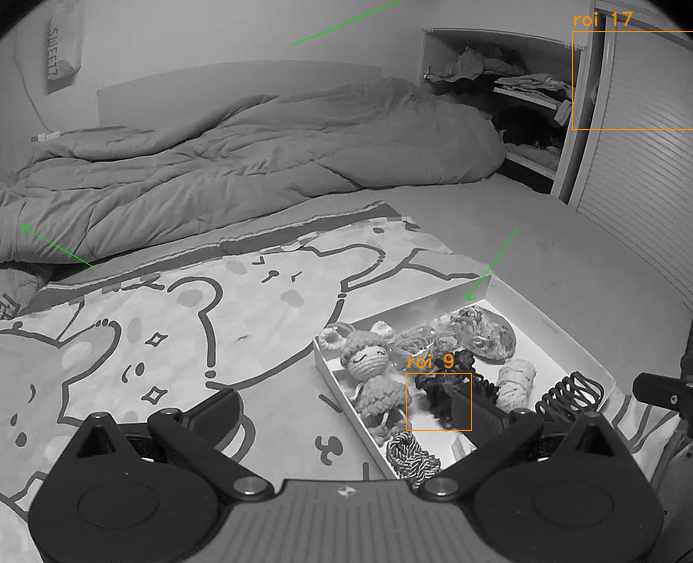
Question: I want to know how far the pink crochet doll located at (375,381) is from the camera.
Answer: about 34.2 cm

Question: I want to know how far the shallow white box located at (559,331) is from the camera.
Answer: about 39.5 cm

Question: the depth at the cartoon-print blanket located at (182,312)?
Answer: about 45.9 cm

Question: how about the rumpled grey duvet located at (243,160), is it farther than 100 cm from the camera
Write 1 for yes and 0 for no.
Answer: 0

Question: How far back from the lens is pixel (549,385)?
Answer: about 37.9 cm

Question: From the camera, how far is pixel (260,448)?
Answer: about 31.8 cm

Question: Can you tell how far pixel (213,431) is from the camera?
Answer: about 10.7 cm

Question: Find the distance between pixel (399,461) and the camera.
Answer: about 28.0 cm

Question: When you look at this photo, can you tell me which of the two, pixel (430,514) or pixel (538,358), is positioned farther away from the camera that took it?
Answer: pixel (538,358)

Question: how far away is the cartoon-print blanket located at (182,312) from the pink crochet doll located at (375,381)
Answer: about 31.7 cm

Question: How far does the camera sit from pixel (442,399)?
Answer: about 33.7 cm

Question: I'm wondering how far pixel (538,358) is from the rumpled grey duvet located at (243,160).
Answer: about 80.4 cm

